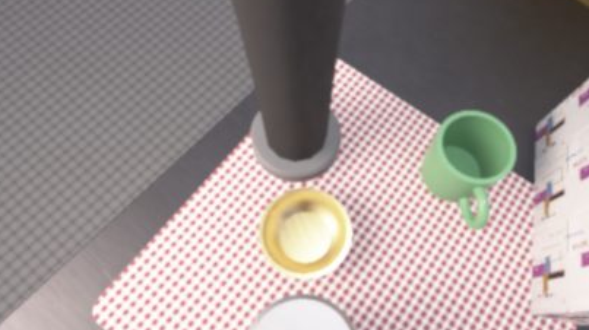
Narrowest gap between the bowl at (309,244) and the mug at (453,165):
8.9 cm
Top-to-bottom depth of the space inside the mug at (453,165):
5.9 cm
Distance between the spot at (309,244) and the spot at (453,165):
16.9 cm
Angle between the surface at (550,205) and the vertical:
0°
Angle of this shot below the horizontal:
67°
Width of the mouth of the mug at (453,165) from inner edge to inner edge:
6.2 cm
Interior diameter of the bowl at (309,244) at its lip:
7.5 cm
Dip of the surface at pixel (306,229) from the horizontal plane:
0°
